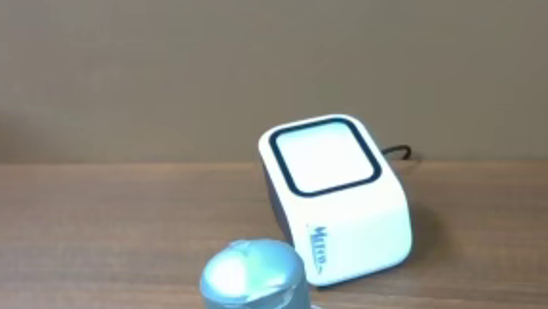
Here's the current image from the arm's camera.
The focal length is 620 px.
How far away does the spot at pixel (402, 170) sit from the point where this was shot in inches?
24.0 inches

How far away does the spot at pixel (233, 267) sit from the point where this was shot in inches?
7.1 inches

How far away does the spot at pixel (430, 48) sit from the point where this was shot in inches?
22.7 inches

How far away does the spot at pixel (318, 250) sit from the point where this was shot in inches?
17.3 inches

